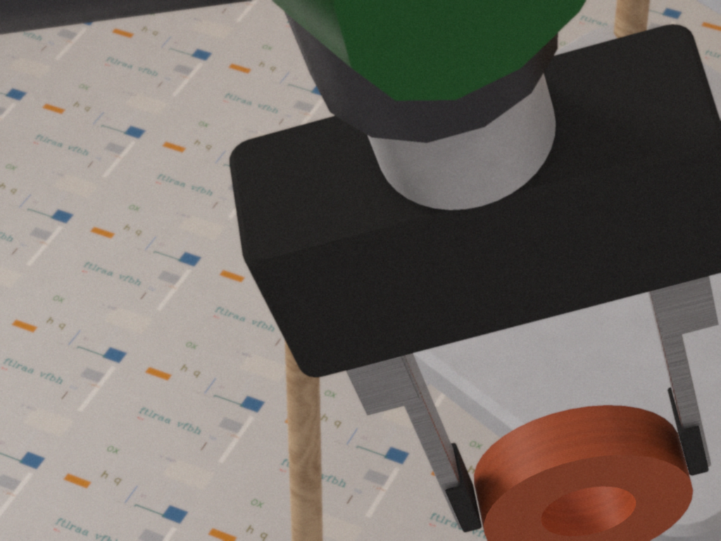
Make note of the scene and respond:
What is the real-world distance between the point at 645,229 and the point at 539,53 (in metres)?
0.079

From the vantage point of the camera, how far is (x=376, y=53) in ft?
1.489

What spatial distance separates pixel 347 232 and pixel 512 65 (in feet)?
0.313

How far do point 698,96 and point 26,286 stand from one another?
1.810 m

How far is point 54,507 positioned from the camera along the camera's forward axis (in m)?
2.094

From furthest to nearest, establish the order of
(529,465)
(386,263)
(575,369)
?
1. (575,369)
2. (529,465)
3. (386,263)

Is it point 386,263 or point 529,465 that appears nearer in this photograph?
point 386,263

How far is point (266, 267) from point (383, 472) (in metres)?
1.573

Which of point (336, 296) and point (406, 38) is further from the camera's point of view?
point (336, 296)

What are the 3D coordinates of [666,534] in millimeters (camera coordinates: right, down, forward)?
(208, 179, 1483)

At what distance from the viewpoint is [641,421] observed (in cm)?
70.9

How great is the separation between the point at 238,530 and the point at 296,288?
4.989ft

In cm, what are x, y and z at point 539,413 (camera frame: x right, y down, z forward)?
(12.8, 10.2, 155.7)

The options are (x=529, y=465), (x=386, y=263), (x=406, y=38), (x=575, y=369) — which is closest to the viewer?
(x=406, y=38)

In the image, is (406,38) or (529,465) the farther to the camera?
(529,465)

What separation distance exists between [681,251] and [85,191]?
1.881m

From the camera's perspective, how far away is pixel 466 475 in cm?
71.7

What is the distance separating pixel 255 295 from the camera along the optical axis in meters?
2.306

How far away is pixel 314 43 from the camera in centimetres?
50.5

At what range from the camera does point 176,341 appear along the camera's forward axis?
2257 mm

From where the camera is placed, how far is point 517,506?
0.714 metres

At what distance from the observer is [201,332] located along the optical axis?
2266 mm

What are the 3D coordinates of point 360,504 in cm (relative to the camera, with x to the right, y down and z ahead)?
(0.0, 22.5, 209.7)
